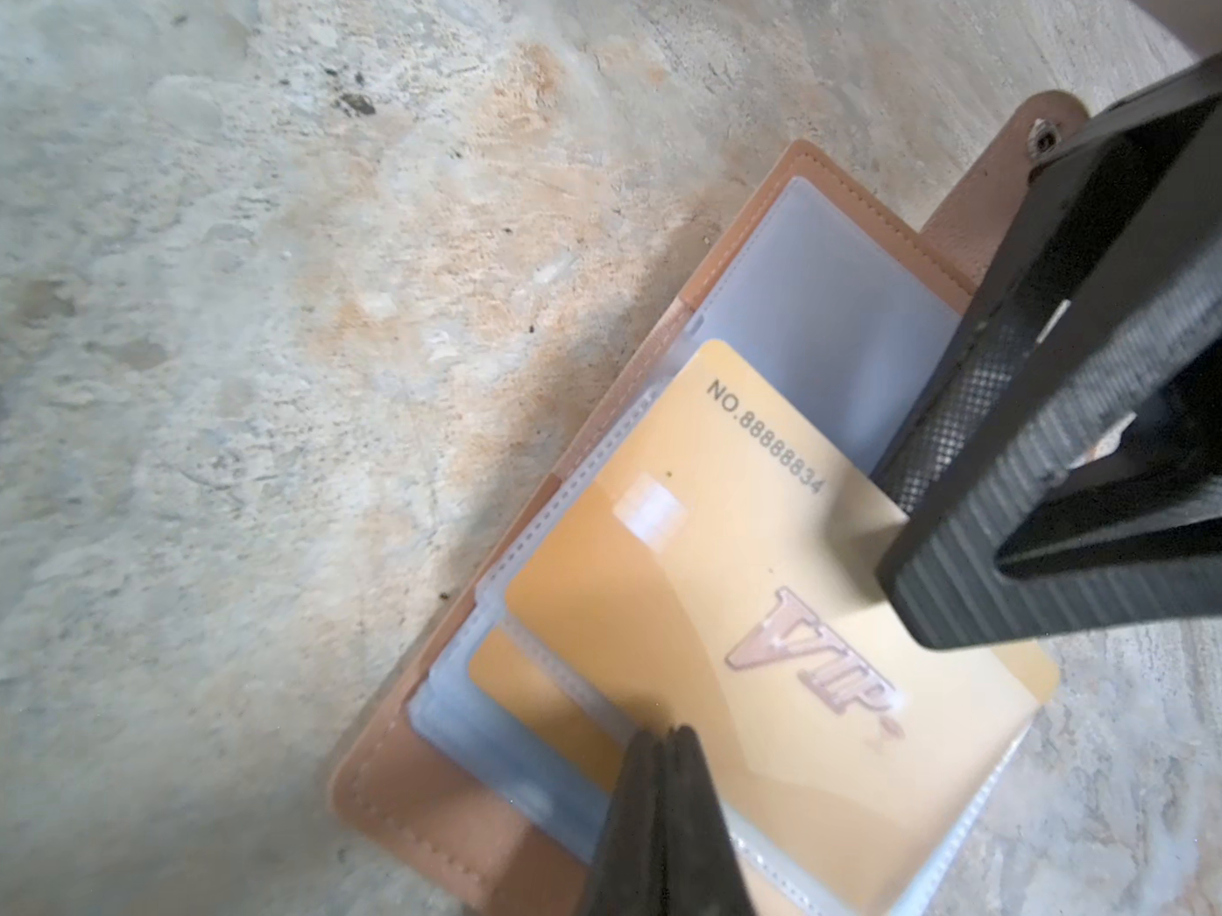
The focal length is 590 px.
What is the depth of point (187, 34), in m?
0.106
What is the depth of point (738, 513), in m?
0.098
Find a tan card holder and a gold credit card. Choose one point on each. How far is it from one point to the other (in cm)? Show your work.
Tan card holder: pixel (402, 793), depth ≈ 8.8 cm
Gold credit card: pixel (694, 589), depth ≈ 9.7 cm
Difference in the image plane ≈ 5.1 cm
Depth difference = 9.7 - 8.8 = 0.9 cm
Distance = √(difference in the image plane² + depth difference²) = √(5.1² + 0.9²) = 5.2 cm
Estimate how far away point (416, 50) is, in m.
0.127
